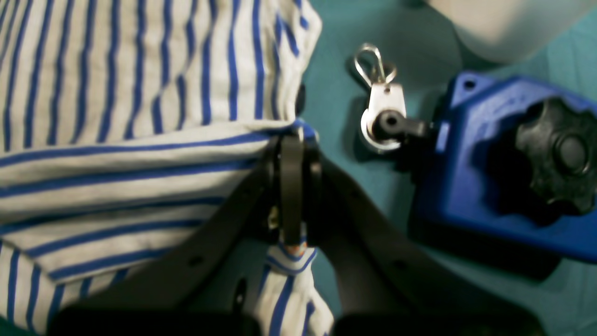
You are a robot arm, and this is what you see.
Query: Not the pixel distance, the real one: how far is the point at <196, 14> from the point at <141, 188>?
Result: About 11.9 cm.
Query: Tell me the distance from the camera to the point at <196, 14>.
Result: About 17.0 cm.
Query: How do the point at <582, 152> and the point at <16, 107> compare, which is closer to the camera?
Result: The point at <582, 152>.
